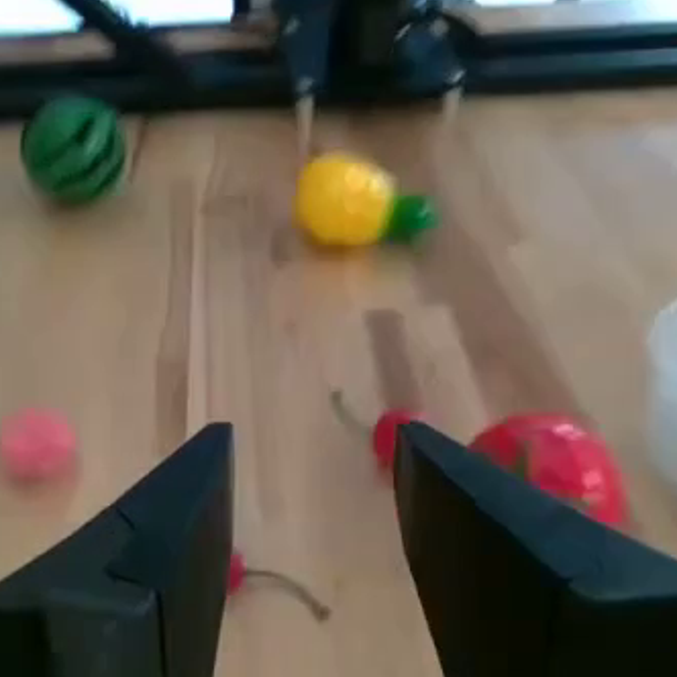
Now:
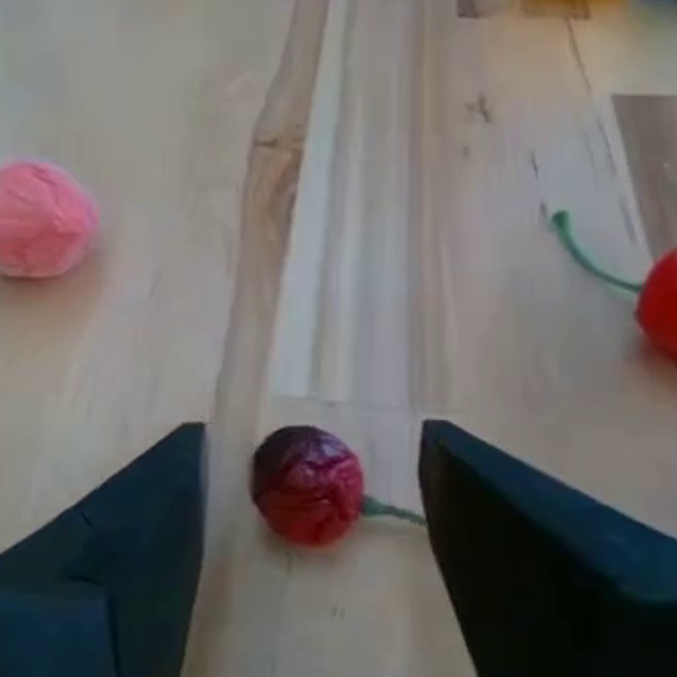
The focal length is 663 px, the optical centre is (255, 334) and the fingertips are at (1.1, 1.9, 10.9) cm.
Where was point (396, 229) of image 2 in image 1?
[247, 412]
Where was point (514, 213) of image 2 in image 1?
[310, 393]
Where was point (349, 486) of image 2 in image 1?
[235, 563]
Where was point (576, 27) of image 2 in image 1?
[344, 266]
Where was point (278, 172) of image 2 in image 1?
[176, 382]
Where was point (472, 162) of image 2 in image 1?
[286, 363]
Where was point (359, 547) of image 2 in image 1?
[248, 597]
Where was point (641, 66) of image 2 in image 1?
[380, 289]
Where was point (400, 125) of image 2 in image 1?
[244, 343]
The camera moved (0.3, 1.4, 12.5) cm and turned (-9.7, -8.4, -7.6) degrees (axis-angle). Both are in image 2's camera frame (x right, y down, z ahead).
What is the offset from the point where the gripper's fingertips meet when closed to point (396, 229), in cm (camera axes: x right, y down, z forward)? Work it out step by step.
Match in image 1: (247, 412)
Lens distortion: small
Corrected for the turn = (247, 412) rotated by (9.7, 8.4, 7.6) degrees = (342, 304)
Disparity in y = 304 - 229 = 75 px
Pixels from centre = 304 - 334 = -30 px
Depth = (focal length · move down - pixels from centre · move ahead) / disparity = (663 · 1.4 - (-30) · 12.5) / 75 = (928.2 - (-375)) / 75 = 1303.2 / 75 = 17.4 cm
Right of the camera = (x - centre x) · depth / focal length = (396 - 255) · 17.4 / 663 = 3.7 cm
Down from the camera = (y - centre y) · depth / focal length = (229 - 334) · 17.4 / 663 = -2.8 cm
Offset = (right, down, depth) - fingertips = (3.7, -2.8, 17.4) - (1.1, 1.9, 10.9) = (2.6, -4.7, 6.5) cm
Between the fingers? no
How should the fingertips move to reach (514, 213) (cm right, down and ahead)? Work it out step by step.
Match in image 1: (310, 393)
Lens distortion: small
Corrected for the turn = (310, 393) rotated by (9.7, 8.4, 7.6) degrees = (409, 294)
Disparity in x = 409 - 514 = -105 px
Pixels from centre = 409 - 255 = 154 px
Depth = (focal length · move right - pixels from centre · move ahead) / disparity = (663 · 0.3 - 154 · 12.5) / (-105) = (198.9 - 1925) / (-105) = -1726.1 / (-105) = 16.4 cm
Right of the camera = (x - centre x) · depth / focal length = (514 - 255) · 16.4 / 663 = 6.4 cm
Down from the camera = (y - centre y) · depth / focal length = (213 - 334) · 16.4 / 663 = -3.0 cm
Offset = (right, down, depth) - fingertips = (6.4, -3.0, 16.4) - (1.1, 1.9, 10.9) = (5.3, -4.9, 5.5) cm
Between the fingers? no
